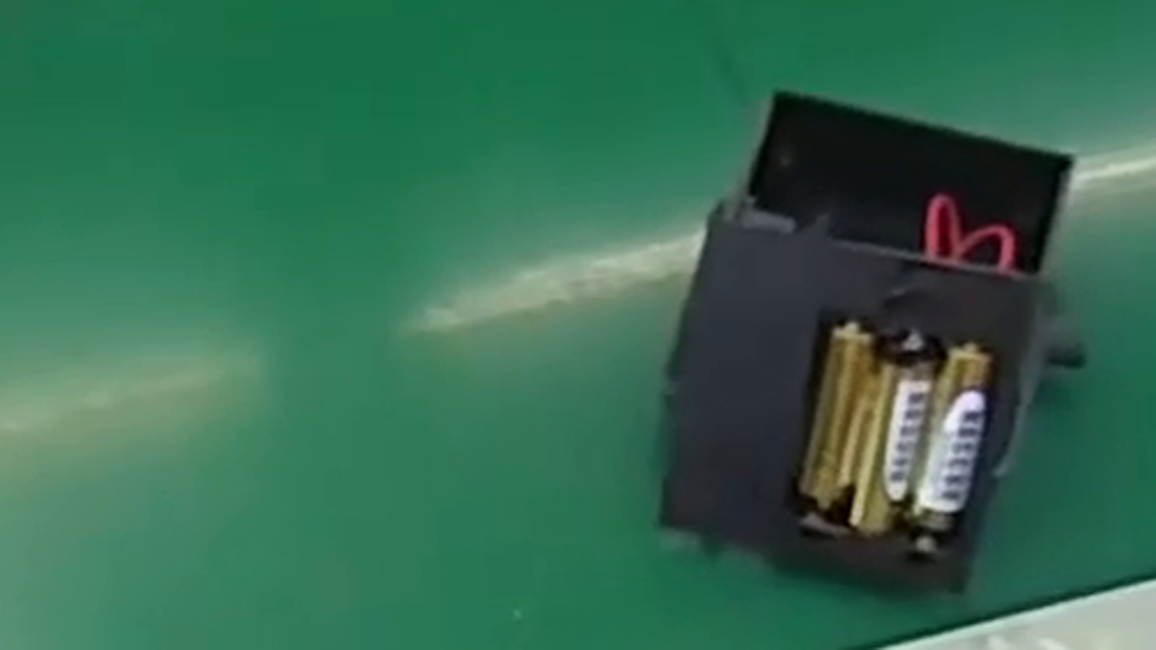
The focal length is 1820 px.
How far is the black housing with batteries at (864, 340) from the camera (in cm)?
46.1
